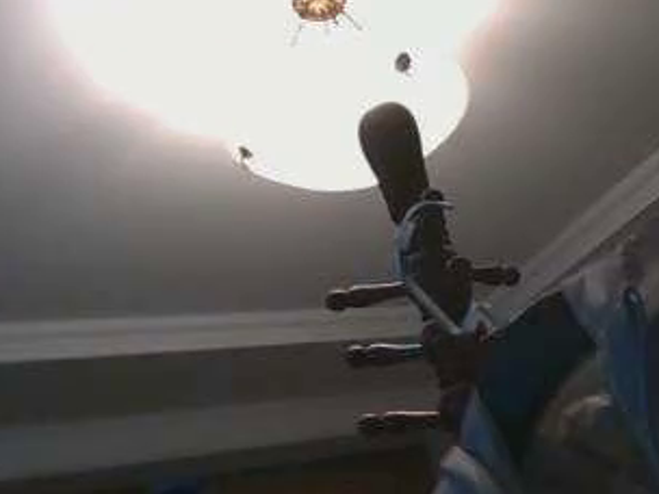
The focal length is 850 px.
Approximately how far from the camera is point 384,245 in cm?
358.1

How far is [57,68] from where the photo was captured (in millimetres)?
2284

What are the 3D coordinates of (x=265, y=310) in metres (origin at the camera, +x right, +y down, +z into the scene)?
(-0.282, 0.301, 3.980)

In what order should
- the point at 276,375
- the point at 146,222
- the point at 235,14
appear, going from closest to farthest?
the point at 235,14, the point at 146,222, the point at 276,375

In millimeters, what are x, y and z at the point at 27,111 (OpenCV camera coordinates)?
(-778, -346, 2412)

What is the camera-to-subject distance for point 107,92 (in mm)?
2394

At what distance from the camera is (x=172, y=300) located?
144.30 inches

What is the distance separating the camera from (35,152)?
257.4cm

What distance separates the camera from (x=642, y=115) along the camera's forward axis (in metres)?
3.07

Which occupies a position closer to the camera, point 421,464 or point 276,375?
point 276,375

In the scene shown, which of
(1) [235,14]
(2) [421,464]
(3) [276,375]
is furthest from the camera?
(2) [421,464]

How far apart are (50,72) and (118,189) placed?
59.1 centimetres

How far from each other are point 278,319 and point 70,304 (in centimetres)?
96.5

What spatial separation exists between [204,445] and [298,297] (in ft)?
3.97

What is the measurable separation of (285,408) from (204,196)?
2.22 meters

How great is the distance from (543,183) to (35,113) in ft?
6.25

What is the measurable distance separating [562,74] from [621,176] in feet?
3.00

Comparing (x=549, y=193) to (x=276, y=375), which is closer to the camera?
(x=549, y=193)

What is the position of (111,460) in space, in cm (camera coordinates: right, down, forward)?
(-108.7, 109.0, 441.5)

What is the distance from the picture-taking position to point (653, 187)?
3.41m

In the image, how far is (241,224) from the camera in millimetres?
3200

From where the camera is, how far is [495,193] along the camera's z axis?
11.159 feet
